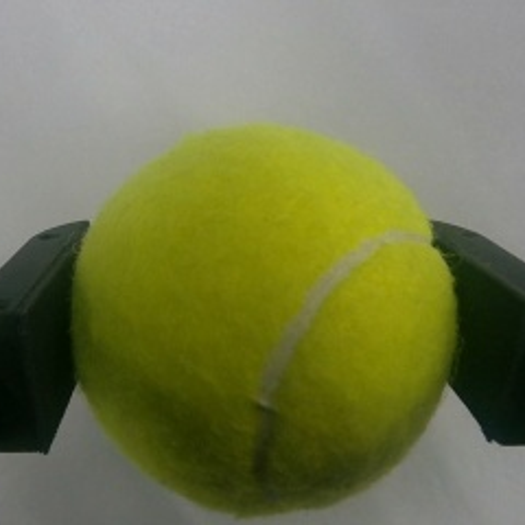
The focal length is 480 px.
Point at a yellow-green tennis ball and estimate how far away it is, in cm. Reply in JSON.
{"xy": [265, 307], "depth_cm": 6.3}
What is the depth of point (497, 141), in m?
0.135
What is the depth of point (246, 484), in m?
0.068
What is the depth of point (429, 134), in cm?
13.4
